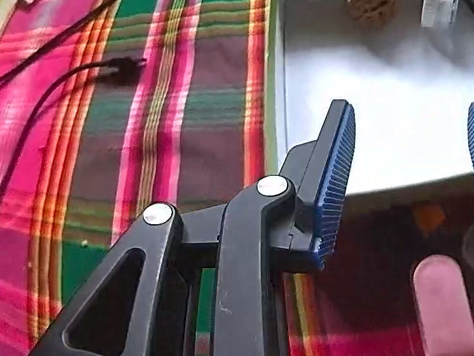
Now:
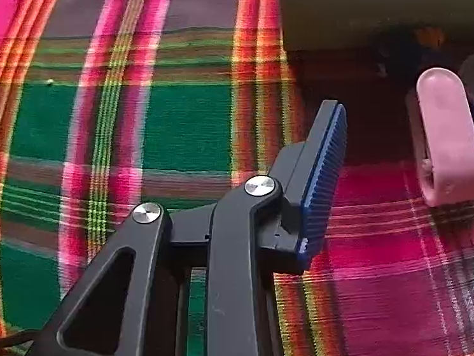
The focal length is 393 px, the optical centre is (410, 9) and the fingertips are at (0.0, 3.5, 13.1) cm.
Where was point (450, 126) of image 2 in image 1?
[445, 315]
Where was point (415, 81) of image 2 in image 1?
[412, 272]
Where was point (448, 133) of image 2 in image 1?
[443, 321]
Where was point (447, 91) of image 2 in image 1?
[444, 281]
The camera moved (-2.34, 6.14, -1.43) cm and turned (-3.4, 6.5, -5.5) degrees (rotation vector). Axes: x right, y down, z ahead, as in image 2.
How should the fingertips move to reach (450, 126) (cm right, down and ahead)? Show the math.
In image 1: (445, 315)
Lens distortion: too large to triangulate
Depth by eye ≈ 12.7 cm
Right of the camera = (x - centre x) × depth / focal length = (450 - 410) × 12.7 / 393 = 1.3 cm
Down from the camera = (y - centre y) × depth / focal length = (126 - 9) × 12.7 / 393 = 3.8 cm
From the fingertips = (right, down, depth) - fingertips = (1.3, 3.8, 12.7) - (0.0, 3.5, 13.1) = (1.3, 0.3, -0.4) cm
Would the fingertips close on that exact spot? yes
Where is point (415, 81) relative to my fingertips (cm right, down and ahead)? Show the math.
In image 1: (412, 272)
Lens distortion: too large to triangulate
Depth by eye ≈ 14.8 cm
Right of the camera = (x - centre x) × depth / focal length = (415 - 410) × 14.8 / 393 = 0.2 cm
Down from the camera = (y - centre y) × depth / focal length = (81 - 9) × 14.8 / 393 = 2.7 cm
From the fingertips = (right, down, depth) - fingertips = (0.2, 2.7, 14.8) - (0.0, 3.5, 13.1) = (0.2, -0.8, 1.7) cm
Would the fingertips close on that exact spot? no
